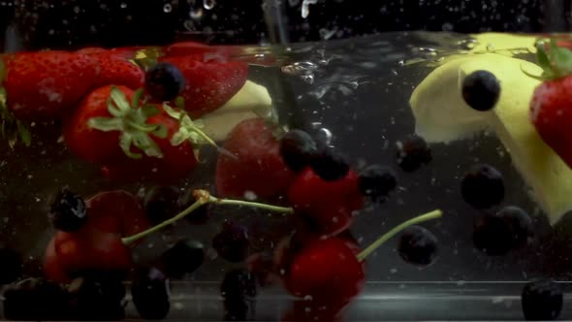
The object referred to as the cherry stem at pixel <195, 206> is roughly 51mm long.
